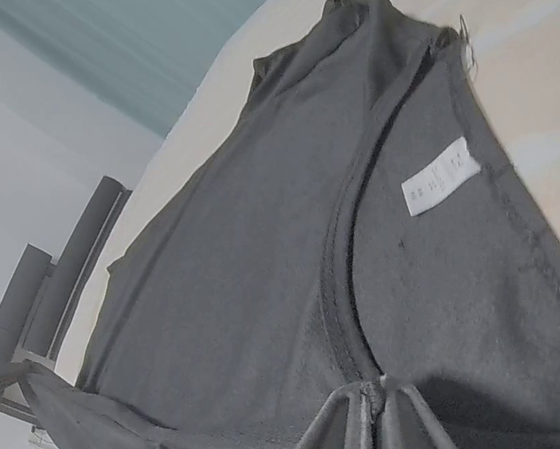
The camera sees the surface at (273, 445) at a depth of 0.125 m.
The distance between the camera and the surface at (267, 217) comes out to 0.225 m.
The surface at (115, 145) and the surface at (310, 315) differ in depth, and the closer of them is the surface at (310, 315).
Comparing how far the surface at (408, 137) and the surface at (183, 383) are from the camera, the farther is the surface at (183, 383).
The surface at (312, 90) has a depth from the camera of 0.268 m.
The surface at (115, 145) and the surface at (312, 90) sit about 2.524 m from each other.
